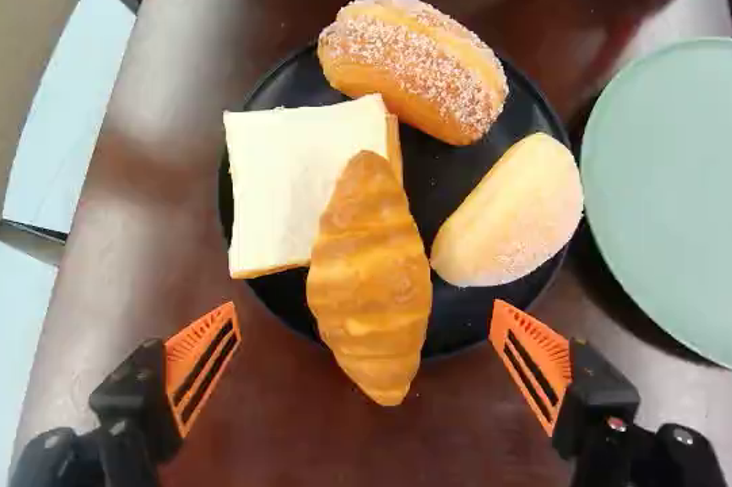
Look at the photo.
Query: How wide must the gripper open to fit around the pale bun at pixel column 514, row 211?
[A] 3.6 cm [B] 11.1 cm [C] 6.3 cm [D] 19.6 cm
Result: C
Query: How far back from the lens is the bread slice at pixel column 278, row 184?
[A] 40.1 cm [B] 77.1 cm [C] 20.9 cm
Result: C
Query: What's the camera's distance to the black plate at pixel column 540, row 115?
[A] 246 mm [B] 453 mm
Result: A
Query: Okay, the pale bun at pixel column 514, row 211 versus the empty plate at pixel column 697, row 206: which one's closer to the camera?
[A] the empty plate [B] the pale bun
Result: B
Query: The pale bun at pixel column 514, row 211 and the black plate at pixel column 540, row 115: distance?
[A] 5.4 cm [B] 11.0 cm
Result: B
